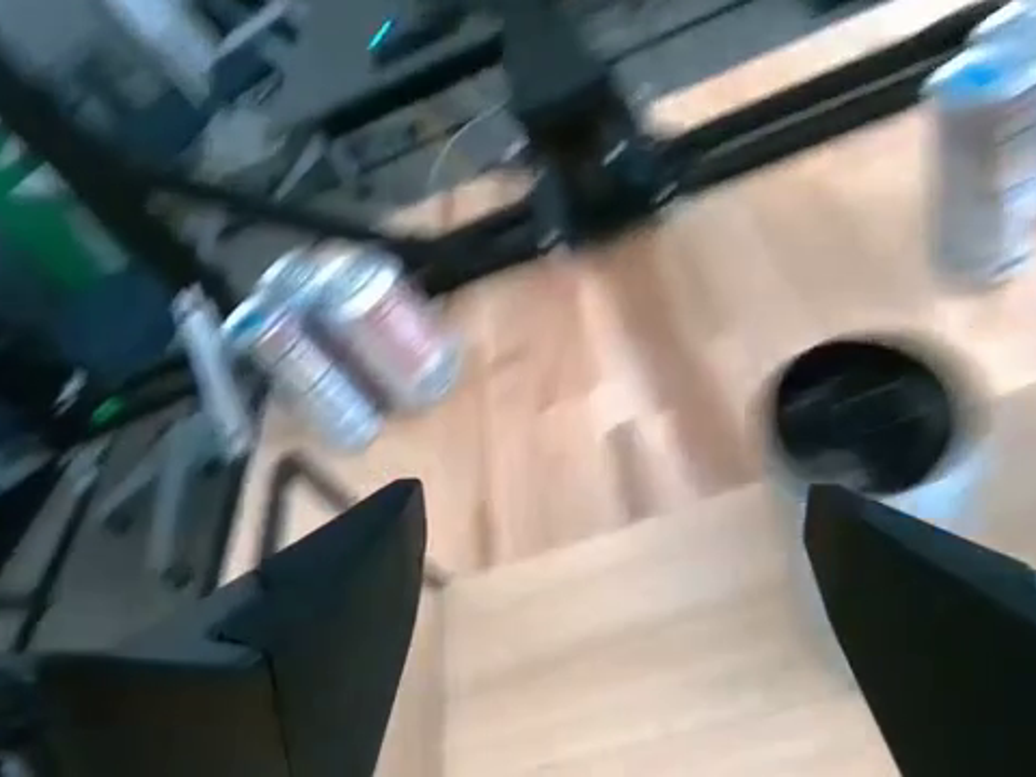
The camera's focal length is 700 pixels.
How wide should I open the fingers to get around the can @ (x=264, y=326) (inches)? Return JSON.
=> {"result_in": 1.7}
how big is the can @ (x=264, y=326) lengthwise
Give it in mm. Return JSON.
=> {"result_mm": 141}
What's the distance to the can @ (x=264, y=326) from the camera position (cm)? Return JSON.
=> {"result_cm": 48.0}
